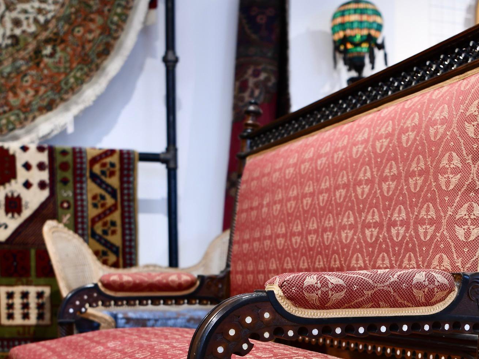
Operator: Tell me how far into the scene the armrest cushion seen at (365, 291) sits, measured from the camera. Give it in m.
Robot: ~1.9m
